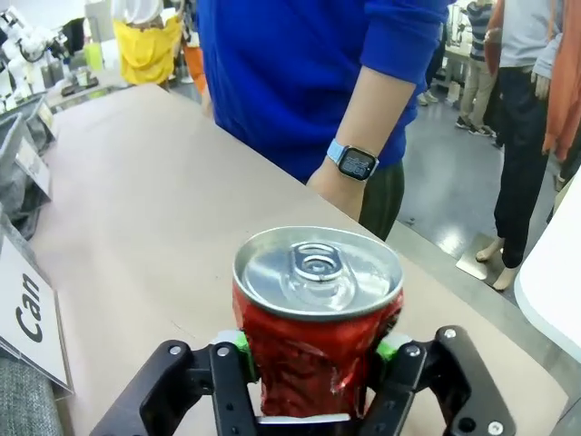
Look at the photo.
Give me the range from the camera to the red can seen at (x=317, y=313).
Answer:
9.2 centimetres.
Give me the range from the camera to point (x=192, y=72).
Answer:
254.2 centimetres.
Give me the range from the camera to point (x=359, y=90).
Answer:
35.2 centimetres.
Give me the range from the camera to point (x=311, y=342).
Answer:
9.3 centimetres.
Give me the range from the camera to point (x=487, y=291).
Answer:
125.3 centimetres.
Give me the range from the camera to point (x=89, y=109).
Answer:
75.4 centimetres.
